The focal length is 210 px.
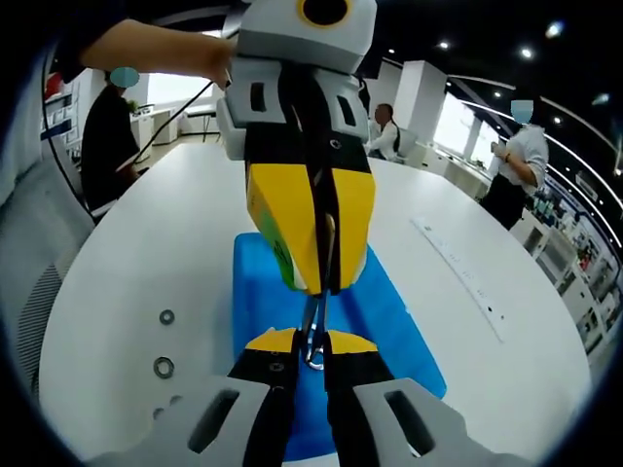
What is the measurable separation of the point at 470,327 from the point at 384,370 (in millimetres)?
220

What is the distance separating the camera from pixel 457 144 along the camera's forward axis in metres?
3.873

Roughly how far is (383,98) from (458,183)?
101.11 inches

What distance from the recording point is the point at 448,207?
511mm

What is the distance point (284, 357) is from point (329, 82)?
146mm

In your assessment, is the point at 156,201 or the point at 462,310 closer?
the point at 462,310

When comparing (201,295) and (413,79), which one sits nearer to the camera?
(201,295)

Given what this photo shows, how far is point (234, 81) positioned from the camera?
0.248ft

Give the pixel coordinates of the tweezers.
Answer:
(313, 325)

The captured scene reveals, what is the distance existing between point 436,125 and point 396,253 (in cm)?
464.1

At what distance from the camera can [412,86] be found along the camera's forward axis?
288.5 cm

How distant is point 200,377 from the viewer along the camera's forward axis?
11.1 centimetres

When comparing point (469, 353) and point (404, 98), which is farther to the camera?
point (404, 98)

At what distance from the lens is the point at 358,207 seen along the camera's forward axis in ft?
0.258

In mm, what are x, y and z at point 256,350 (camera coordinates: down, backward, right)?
(48, -78, -24)

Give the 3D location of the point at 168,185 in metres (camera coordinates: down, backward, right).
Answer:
(-0.104, -0.319, -0.279)

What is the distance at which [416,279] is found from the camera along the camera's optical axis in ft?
0.800

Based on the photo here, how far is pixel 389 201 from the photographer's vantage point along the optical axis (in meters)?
0.427
